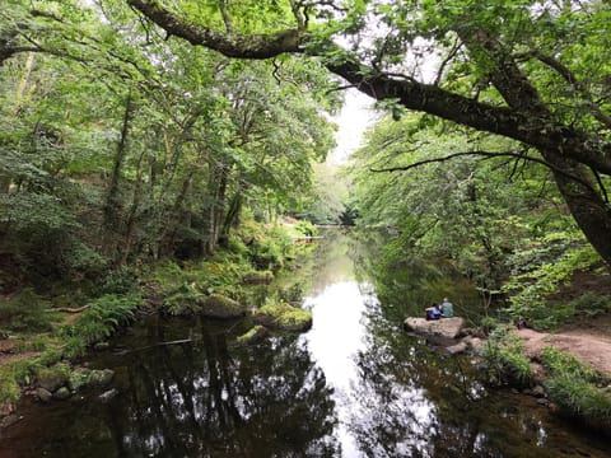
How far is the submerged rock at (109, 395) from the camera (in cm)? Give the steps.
Opposite edges: (99, 399), (116, 389)
Physical span ≈ 37.5 cm
Span in pixels = √((116 - 99)² + (399 - 389)²) = 20 px
Focal length ≈ 340 px
Distance = focal length · physical span / span in pixels = 340 · 37.5 / 20 = 637.5 cm
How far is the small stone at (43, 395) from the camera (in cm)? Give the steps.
Opposite edges: (35, 389), (52, 398)
Physical span ≈ 33.7 cm
Span in pixels = √((52 - 35)² + (398 - 389)²) = 19 px
Distance = focal length · physical span / span in pixels = 340 · 33.7 / 19 = 603.1 cm
